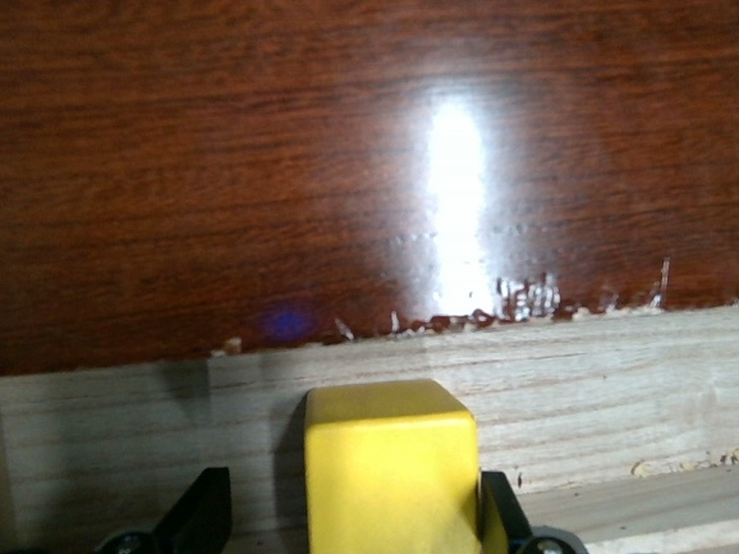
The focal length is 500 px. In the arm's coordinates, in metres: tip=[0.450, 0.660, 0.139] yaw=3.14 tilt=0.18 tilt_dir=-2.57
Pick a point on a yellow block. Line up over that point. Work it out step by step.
Yellow block: pixel (393, 466)
Going straight down, the gripper lands at: (359, 489)
Offset right in the picture ≈ 0.008 m
Offset up in the picture ≈ 0.015 m
Picture right, in the arm's axes = (cos(yaw), sin(yaw)) = (cos(3.14), sin(3.14)) = (-1.000, 0.002)
Picture up, in the arm's axes = (-sin(yaw), cos(yaw)) = (-0.002, -1.000)
Move = offset right × picture right + offset up × picture up = 0.008 × (-1.000, 0.002) + 0.015 × (-0.002, -1.000) = (-0.008, -0.015) m
Target = tip + move = (0.450, 0.660) + (-0.008, -0.015) = (0.442, 0.645) m
Distance to move = √((-0.008)² + (-0.015)²) = 0.017 m
Already lined up (within 0.02 m)? 0.017 < 0.02, so yes
